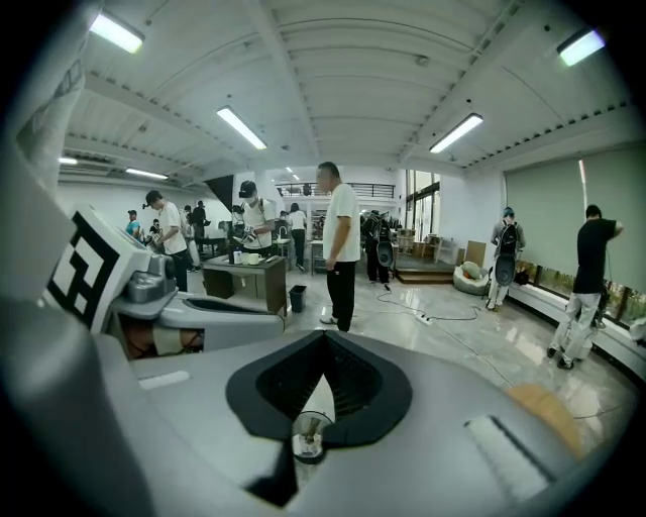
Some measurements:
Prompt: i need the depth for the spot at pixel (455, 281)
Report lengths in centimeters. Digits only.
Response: 253

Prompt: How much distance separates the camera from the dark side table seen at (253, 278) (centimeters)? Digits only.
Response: 175

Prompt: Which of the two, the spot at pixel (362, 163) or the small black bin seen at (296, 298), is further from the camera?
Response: spot at pixel (362, 163)

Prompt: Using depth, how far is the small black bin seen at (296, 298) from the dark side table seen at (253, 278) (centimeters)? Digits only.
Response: 58

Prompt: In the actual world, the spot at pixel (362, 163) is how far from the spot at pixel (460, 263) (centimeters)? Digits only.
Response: 353

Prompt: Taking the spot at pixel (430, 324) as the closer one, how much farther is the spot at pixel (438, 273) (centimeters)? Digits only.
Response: 154

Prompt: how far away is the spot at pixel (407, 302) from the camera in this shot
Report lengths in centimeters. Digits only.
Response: 213

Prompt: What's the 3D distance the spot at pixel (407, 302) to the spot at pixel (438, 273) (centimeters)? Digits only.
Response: 169

